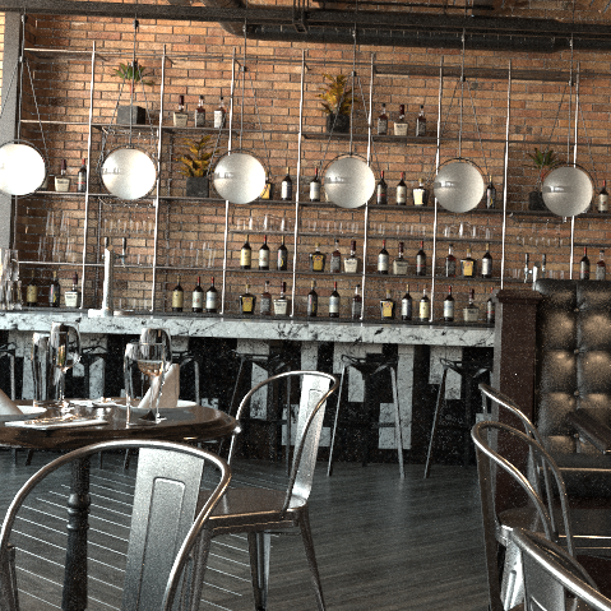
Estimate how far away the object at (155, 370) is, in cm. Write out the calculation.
Endpoints: (154, 328), (154, 421)
Actual size ≈ 25.4 cm
Apparent size = 421 - 328 = 93 px
Focal length ≈ 1130 px
Distance = focal length · actual size / apparent size = 1130 · 25.4 / 93 = 308.6 cm
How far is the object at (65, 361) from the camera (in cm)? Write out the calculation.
Endpoints: (63, 322), (63, 401)
Actual size ≈ 22.4 cm
Apparent size = 401 - 322 = 79 px
Distance = focal length · actual size / apparent size = 1130 · 22.4 / 79 = 320.4 cm
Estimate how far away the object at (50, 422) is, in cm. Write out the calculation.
Endpoints: (6, 426), (106, 418)
Actual size ≈ 25.6 cm
Apparent size = √((106 - 6)² + (426 - 418)²) = 100 px
Distance = focal length · actual size / apparent size = 1130 · 25.6 / 100 = 289.3 cm
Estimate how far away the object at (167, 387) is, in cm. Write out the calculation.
Endpoints: (117, 398), (179, 376)
Actual size ≈ 19.1 cm
Apparent size = √((179 - 117)² + (398 - 376)²) = 66 px
Distance = focal length · actual size / apparent size = 1130 · 19.1 / 66 = 327.0 cm
